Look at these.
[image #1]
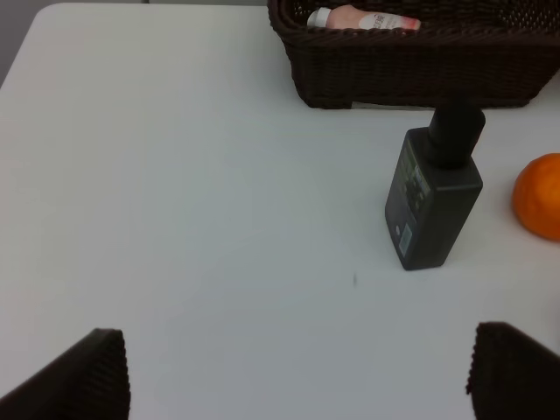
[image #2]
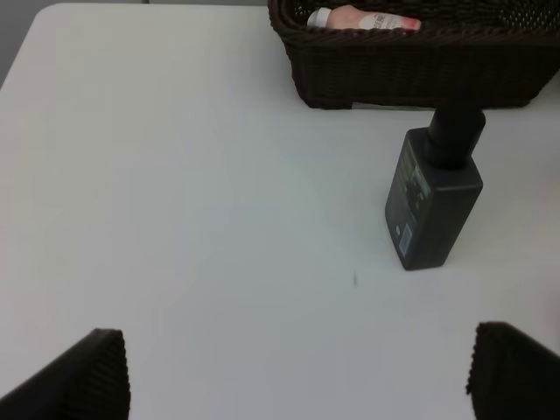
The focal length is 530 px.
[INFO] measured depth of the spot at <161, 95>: 57.3cm.
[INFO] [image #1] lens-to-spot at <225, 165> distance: 50.8cm.
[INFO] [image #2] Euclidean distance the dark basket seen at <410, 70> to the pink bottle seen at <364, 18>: 9.3cm.
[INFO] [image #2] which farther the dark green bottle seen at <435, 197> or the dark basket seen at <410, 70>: The dark basket.
